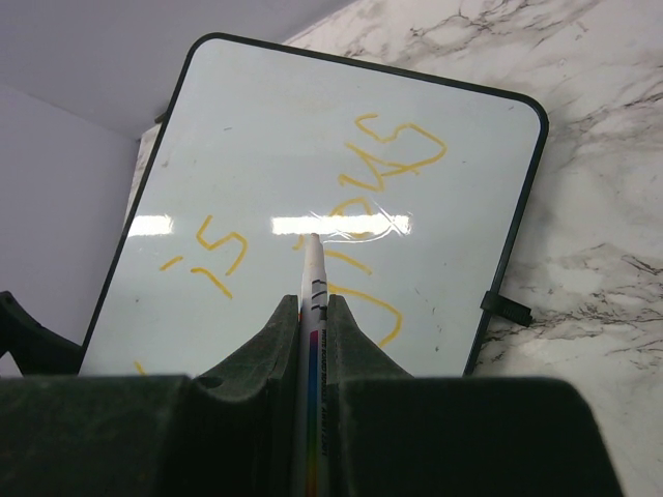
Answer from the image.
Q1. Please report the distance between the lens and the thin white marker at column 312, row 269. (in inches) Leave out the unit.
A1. 6.5

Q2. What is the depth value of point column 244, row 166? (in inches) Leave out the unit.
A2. 12.9

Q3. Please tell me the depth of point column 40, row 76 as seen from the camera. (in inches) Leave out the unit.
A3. 27.5

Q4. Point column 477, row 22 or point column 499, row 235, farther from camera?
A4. point column 477, row 22

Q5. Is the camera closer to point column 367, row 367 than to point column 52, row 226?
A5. Yes

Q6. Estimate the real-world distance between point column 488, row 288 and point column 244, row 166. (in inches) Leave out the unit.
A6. 8.2

